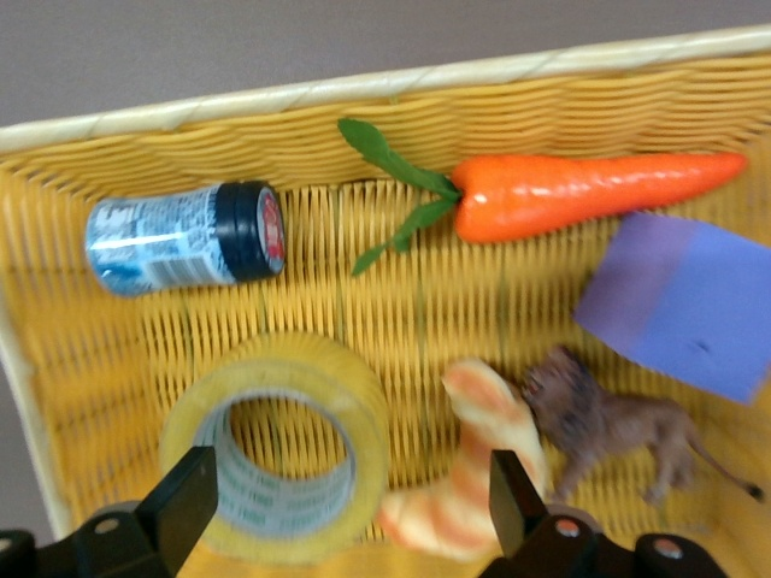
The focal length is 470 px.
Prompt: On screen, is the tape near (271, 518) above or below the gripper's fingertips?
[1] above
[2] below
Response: [2] below

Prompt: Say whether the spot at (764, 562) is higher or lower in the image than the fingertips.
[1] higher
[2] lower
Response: [2] lower

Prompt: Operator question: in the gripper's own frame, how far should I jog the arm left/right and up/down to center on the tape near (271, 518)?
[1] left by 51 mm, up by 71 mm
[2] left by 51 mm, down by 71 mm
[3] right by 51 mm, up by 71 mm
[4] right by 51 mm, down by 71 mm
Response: [2] left by 51 mm, down by 71 mm

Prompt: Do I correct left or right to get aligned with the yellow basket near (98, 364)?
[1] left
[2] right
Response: [1] left

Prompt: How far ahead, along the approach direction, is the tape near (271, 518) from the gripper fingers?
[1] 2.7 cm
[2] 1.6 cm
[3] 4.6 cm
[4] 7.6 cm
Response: [4] 7.6 cm

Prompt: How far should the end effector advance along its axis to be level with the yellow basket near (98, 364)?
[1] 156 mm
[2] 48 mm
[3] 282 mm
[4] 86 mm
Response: [4] 86 mm

